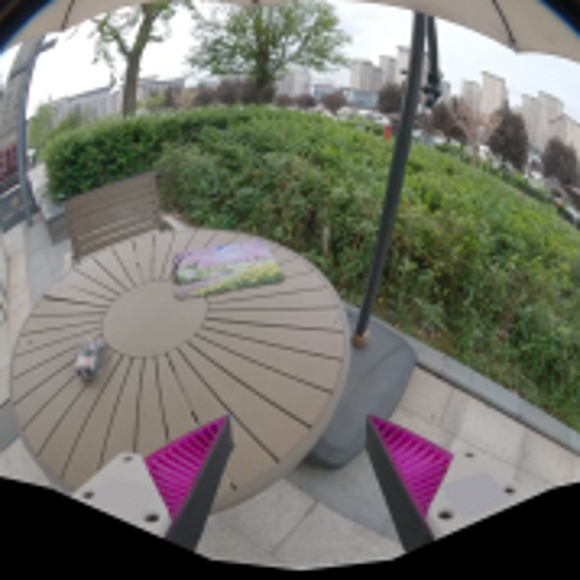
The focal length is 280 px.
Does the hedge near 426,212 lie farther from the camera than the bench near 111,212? yes
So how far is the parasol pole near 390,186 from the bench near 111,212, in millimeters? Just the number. 1217
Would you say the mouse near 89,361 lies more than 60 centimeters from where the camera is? no
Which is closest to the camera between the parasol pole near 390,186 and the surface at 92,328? surface at 92,328
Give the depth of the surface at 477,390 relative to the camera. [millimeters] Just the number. 1368
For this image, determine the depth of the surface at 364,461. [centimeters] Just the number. 108
